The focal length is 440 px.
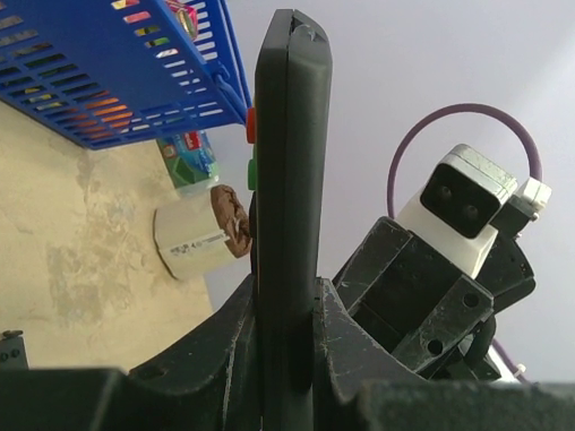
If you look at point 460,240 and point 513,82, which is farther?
point 513,82

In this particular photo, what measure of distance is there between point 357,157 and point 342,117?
8.2 centimetres

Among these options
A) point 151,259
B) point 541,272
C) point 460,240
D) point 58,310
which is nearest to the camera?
point 460,240

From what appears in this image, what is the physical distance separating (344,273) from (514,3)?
0.773 m

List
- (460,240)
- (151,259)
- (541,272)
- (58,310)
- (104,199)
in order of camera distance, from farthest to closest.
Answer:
1. (541,272)
2. (151,259)
3. (104,199)
4. (58,310)
5. (460,240)

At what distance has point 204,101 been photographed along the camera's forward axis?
0.469m

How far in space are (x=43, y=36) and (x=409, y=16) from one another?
658mm

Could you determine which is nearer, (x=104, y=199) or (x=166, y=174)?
(x=104, y=199)

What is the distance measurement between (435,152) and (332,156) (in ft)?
0.615

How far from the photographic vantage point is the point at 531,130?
75.4 centimetres

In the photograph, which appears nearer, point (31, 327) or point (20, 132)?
point (31, 327)

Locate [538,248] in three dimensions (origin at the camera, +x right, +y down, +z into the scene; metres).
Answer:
(0.439, 0.058, 0.743)

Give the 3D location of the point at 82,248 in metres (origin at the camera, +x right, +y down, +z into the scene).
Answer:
(-0.220, 0.035, 0.485)

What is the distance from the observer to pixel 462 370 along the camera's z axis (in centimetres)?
34.4

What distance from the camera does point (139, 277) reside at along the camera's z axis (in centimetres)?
58.5

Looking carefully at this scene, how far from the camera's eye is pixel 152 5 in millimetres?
328

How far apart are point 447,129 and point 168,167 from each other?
0.506 meters

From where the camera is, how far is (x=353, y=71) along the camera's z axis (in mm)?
820

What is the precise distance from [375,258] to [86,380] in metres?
0.221

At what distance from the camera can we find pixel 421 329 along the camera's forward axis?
0.739 feet

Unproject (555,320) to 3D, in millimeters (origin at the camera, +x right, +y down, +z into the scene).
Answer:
(463, 182, 732)

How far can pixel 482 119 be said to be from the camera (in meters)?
0.770

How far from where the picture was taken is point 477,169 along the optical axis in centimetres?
24.0
